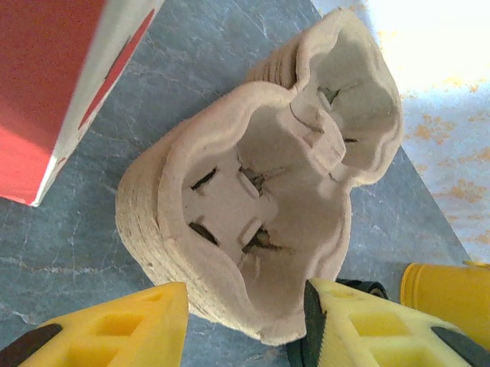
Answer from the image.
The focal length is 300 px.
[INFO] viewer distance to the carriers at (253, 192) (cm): 18.1
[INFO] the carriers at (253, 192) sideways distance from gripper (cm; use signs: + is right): 0.4
